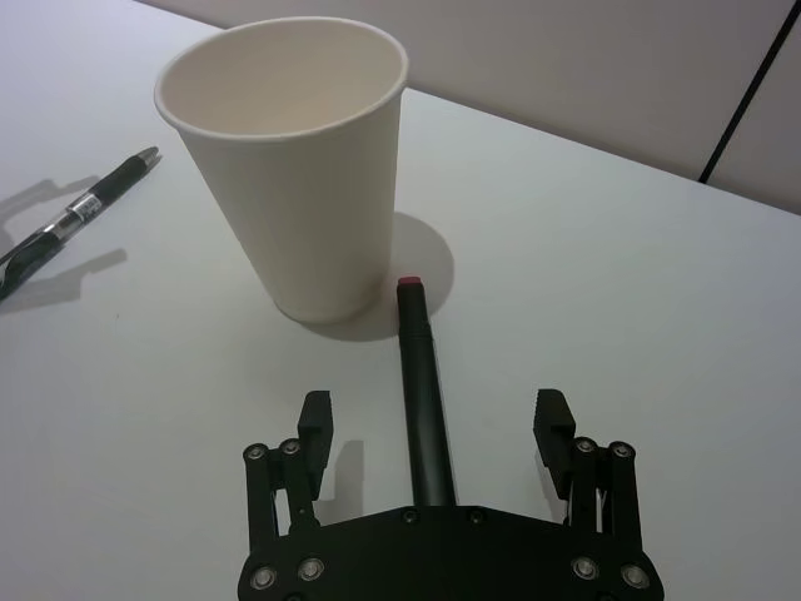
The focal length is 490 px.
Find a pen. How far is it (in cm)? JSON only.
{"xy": [424, 377], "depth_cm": 20.8}
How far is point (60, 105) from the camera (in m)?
0.382
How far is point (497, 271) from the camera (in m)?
0.261
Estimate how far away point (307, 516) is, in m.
0.134
